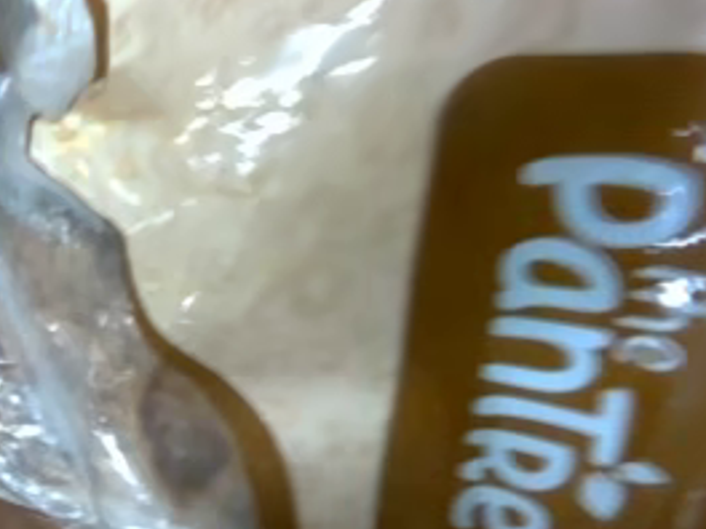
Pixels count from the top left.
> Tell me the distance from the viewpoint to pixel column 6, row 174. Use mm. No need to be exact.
118
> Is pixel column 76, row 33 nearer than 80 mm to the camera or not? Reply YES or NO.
NO
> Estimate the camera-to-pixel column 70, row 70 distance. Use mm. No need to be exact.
110
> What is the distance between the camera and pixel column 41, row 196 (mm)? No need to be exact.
116
